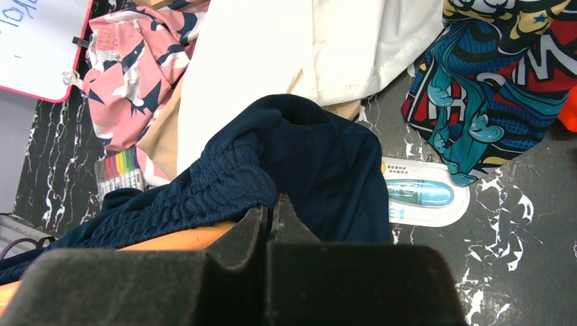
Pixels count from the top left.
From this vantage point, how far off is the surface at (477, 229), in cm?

The surface at (477, 229) has a depth from the camera of 31.0 centimeters.

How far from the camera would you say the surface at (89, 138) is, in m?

The depth of the surface at (89, 138) is 0.559 meters.

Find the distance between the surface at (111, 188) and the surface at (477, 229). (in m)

The straight-line distance between the surface at (111, 188) and the surface at (477, 229) is 0.542 meters.

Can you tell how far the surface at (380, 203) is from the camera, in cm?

The distance between the lens and the surface at (380, 203) is 32.6 centimeters.

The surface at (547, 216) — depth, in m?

The surface at (547, 216) has a depth from the camera of 0.289 meters.

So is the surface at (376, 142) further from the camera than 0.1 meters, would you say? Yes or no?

Yes

